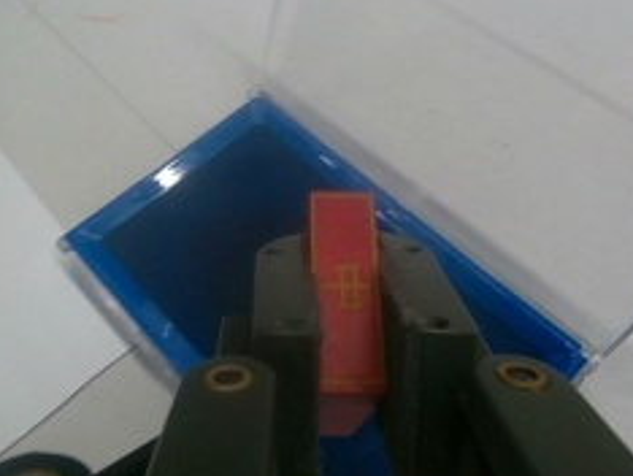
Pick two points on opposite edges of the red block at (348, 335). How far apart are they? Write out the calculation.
Actual size ~ 3.9 cm
Opposite edges: (341, 194), (354, 429)
Apparent size = sqrt((354 - 341)**2 + (429 - 194)**2) = 235 px
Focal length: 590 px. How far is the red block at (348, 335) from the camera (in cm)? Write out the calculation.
Distance = focal length * actual size / apparent size = 590 * 3.9 / 235 = 9.8 cm
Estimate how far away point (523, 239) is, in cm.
18.9
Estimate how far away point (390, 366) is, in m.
0.08
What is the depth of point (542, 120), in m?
0.21
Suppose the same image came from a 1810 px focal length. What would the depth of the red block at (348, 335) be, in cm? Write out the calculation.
Distance = focal length * actual size / apparent size = 1810 * 3.9 / 235 = 30.0 cm
